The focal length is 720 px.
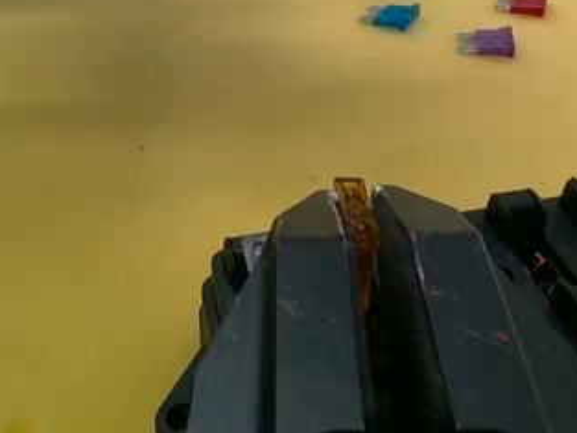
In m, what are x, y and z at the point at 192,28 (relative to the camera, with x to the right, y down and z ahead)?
(-0.033, -0.064, 0.245)

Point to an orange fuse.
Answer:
[353,231]

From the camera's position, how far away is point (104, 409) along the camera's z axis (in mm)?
124

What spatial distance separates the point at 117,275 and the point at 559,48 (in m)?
0.166

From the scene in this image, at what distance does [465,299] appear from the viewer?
0.072 m

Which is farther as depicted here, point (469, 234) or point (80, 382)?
point (80, 382)

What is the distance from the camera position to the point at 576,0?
0.878 ft

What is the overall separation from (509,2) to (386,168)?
4.88 inches

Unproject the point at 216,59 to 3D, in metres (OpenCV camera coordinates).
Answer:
(-0.023, -0.050, 0.227)

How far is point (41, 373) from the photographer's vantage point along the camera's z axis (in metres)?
0.130

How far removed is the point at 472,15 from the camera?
256 mm

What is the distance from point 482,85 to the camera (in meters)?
0.216

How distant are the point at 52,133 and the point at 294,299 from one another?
5.46 inches

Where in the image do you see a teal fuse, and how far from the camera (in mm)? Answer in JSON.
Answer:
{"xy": [393, 19], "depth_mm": 249}

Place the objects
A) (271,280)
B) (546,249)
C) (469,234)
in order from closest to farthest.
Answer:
1. (271,280)
2. (469,234)
3. (546,249)

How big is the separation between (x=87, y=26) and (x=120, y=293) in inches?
5.23

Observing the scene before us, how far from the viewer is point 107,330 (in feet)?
0.450

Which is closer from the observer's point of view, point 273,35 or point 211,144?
point 211,144

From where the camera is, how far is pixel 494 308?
0.233 feet
